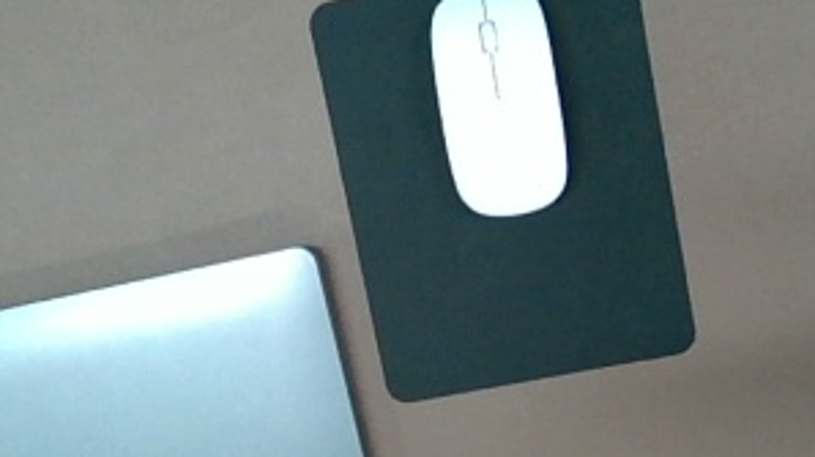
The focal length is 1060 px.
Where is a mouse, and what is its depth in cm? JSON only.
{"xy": [493, 58], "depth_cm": 51.1}
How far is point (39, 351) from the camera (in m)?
0.560
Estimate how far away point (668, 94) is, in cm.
53.0
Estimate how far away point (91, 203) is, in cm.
55.2
